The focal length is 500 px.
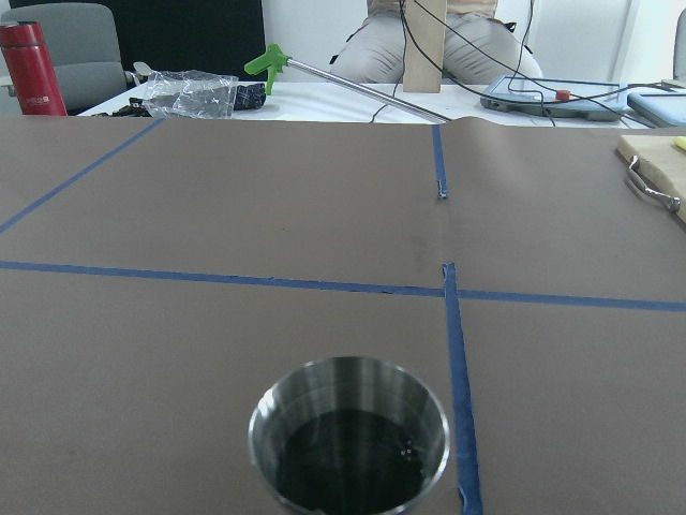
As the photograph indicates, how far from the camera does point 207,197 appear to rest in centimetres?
49.4

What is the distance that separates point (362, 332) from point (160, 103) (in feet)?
2.800

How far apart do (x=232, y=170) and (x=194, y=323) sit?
28.7 centimetres

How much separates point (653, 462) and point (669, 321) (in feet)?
0.405

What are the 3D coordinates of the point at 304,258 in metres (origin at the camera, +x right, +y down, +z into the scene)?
(-0.030, -0.002, 0.388)

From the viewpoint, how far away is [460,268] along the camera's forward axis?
1.222 ft

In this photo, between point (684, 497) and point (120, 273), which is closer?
point (684, 497)

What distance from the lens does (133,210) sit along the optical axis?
0.471 metres

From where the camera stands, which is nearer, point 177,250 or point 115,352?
point 115,352

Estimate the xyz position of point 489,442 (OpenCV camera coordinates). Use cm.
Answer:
(6.9, 8.6, 23.5)

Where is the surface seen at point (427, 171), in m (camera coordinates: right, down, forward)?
(0.093, -0.099, 0.553)

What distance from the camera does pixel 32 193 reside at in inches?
20.10

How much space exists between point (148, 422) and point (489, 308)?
214 millimetres

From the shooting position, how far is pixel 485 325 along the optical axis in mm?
312

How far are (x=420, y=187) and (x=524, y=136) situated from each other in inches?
9.32

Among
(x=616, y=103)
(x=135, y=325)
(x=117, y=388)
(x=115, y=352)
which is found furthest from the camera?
(x=616, y=103)

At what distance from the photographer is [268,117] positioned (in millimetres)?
1096

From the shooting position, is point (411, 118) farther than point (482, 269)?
Yes

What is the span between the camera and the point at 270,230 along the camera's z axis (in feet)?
1.415

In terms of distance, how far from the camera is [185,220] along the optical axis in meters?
0.451

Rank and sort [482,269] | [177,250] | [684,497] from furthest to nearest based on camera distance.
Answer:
[177,250] → [482,269] → [684,497]

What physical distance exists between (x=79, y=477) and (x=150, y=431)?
3.5cm

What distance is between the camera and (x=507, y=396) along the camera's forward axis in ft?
0.854
